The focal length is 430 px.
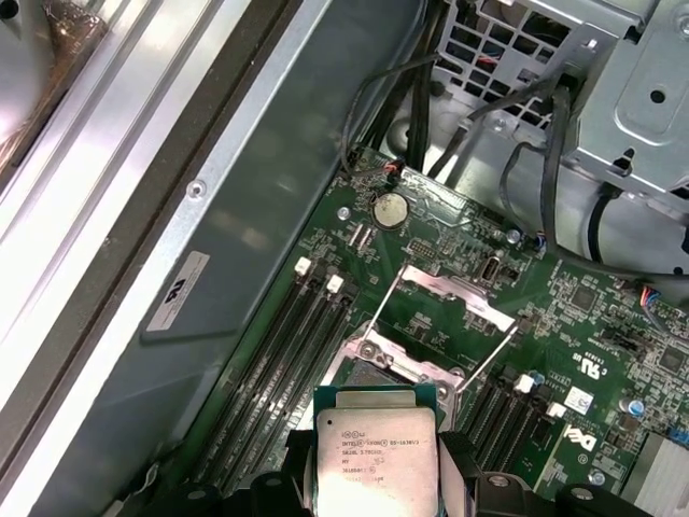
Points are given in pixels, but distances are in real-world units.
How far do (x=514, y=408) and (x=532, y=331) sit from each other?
4.5 cm

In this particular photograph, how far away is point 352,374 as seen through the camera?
24.3 cm

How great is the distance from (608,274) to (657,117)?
3.88 inches

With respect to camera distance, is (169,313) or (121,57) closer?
(169,313)

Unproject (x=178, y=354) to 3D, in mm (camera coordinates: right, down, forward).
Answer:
(-67, 37, 174)

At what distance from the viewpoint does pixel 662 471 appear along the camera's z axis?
0.734ft

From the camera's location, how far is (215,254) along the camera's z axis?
0.151 m

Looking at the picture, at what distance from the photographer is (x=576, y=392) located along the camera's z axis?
239 millimetres

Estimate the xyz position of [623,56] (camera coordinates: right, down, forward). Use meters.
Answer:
(0.117, -0.087, 0.176)

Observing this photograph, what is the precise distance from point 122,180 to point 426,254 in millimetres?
205

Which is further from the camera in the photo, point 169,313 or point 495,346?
point 495,346

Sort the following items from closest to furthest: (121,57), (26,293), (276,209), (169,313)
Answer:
(169,313)
(276,209)
(26,293)
(121,57)

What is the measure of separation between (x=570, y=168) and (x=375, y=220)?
13.0 cm

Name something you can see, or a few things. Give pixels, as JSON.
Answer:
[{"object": "thin cpu cover", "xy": [464, 293]}]

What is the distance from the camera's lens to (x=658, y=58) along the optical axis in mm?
175

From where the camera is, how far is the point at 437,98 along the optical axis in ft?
0.923

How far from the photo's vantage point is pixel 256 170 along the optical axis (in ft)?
0.475

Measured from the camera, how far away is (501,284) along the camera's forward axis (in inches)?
9.73
